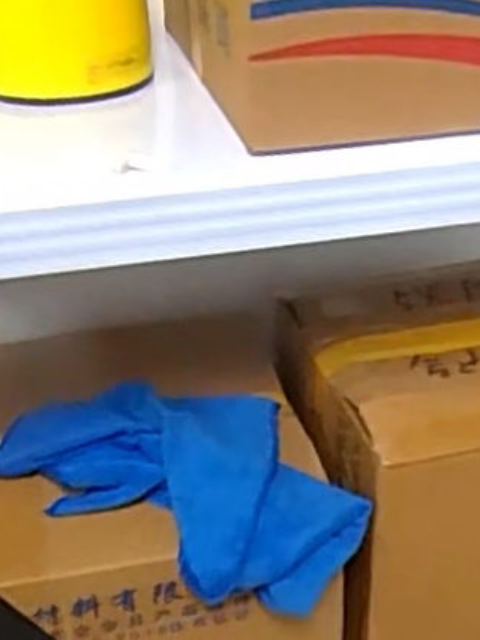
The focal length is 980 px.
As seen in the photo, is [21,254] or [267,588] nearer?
[21,254]

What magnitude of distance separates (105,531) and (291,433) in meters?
0.240

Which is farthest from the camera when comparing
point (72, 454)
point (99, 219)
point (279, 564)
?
point (72, 454)

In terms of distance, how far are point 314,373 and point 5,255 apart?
15.41 inches

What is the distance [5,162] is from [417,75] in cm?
36.8

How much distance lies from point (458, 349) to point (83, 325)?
1.477 ft

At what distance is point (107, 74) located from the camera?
33.17 inches

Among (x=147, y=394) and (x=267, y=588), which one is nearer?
(x=267, y=588)

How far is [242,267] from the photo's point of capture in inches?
43.41

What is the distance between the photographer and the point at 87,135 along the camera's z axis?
850 mm

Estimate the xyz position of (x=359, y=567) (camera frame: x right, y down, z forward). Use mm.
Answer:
(109, 227, 887)

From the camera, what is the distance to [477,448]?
0.832m

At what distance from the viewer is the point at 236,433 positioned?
35.42 inches

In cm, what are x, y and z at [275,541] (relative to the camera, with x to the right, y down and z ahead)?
(3.0, 18.6, 81.1)

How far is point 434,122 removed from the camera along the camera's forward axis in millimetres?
721

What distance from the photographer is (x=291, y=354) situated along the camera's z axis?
1.025 m

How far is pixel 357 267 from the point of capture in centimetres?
114.5

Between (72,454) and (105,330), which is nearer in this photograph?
(72,454)

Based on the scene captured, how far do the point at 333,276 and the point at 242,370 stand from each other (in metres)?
0.159

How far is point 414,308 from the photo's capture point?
3.363ft

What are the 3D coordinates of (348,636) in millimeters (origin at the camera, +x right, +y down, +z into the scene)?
(104, 302, 921)

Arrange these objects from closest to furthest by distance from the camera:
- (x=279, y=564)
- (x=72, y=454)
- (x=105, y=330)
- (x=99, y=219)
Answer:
1. (x=99, y=219)
2. (x=279, y=564)
3. (x=72, y=454)
4. (x=105, y=330)

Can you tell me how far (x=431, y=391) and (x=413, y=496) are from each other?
0.100m
